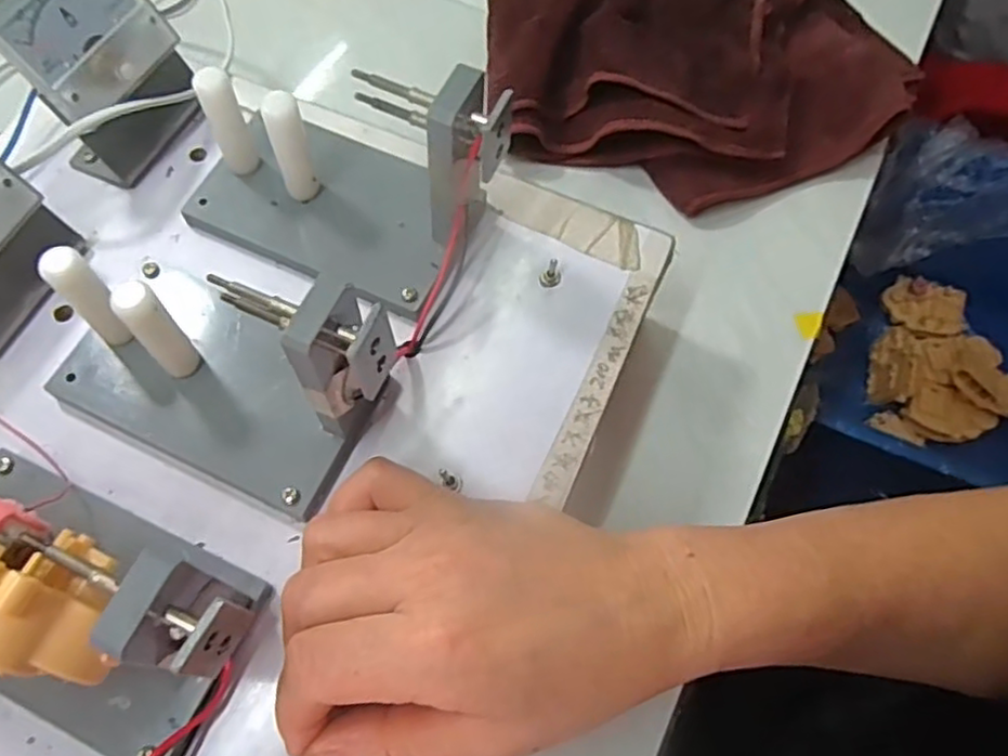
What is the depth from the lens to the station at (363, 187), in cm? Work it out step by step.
Opposite edges: (202, 180), (436, 276)
True span parallel to the image plane ≈ 10.2 cm
Span in pixels = √((436 − 202)² + (276 − 180)²) = 253 px
Focal length ≈ 710 px
Distance = focal length × true span ÷ span in pixels = 710 × 10.2 ÷ 253 = 28.6 cm
